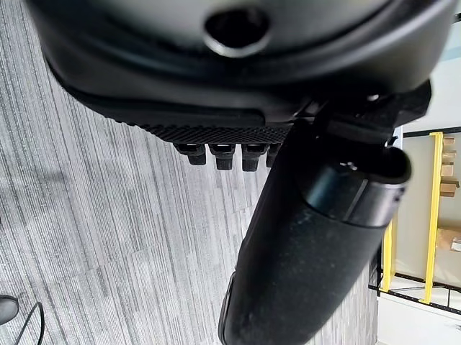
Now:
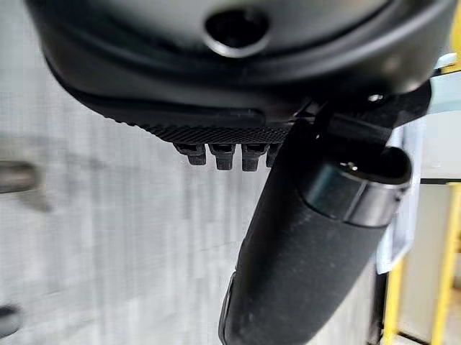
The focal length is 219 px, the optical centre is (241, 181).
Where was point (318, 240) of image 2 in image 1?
on the gripper
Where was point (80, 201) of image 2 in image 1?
[145, 177]
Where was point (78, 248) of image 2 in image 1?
[149, 214]
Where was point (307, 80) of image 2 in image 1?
on the gripper
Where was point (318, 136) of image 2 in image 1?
on the gripper
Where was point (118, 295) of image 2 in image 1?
[180, 249]
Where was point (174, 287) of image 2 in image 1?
[217, 242]
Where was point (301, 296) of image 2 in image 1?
on the gripper
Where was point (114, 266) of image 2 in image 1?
[175, 227]
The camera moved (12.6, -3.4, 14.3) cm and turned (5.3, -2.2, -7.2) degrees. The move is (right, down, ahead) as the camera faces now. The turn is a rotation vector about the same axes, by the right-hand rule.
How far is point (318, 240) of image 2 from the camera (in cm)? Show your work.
In image 1: it moves with the camera, so can't triangulate
Depth ≈ 6.8 cm
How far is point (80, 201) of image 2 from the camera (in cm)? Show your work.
In image 1: (145, 177)
Lens distortion: small
With the camera's turn undone = (145, 177) rotated by (-5.3, 2.2, 7.2) degrees = (155, 186)
Disparity in x = 155 - 80 = 75 px
Pixels from centre = 155 - 241 = -86 px
Depth = (focal length × move right - pixels from centre × move ahead) / disparity = (219 × 12.6 - (-86) × 14.3) / 75 = (2759.4 - (-1229.8)) / 75 = 3989.2 / 75 = 53.2 cm
